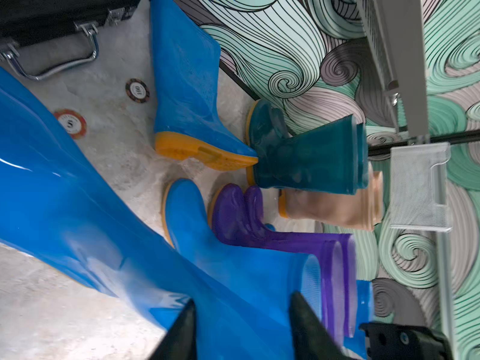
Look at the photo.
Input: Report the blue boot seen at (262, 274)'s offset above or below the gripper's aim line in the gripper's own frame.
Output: down by 12.2 cm
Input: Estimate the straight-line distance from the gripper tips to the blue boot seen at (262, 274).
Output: 17.0 cm
